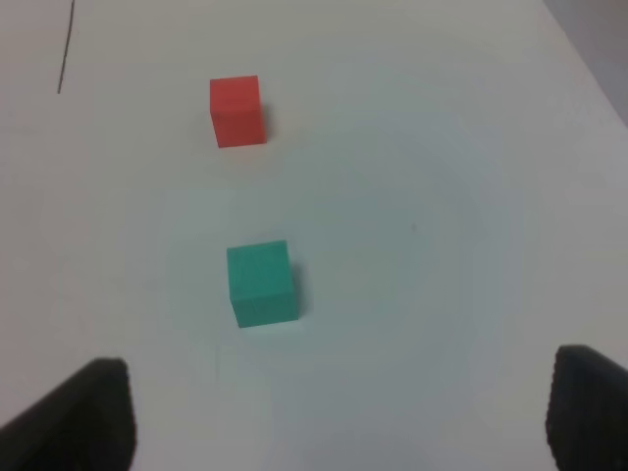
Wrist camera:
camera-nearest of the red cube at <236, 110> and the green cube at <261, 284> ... The green cube
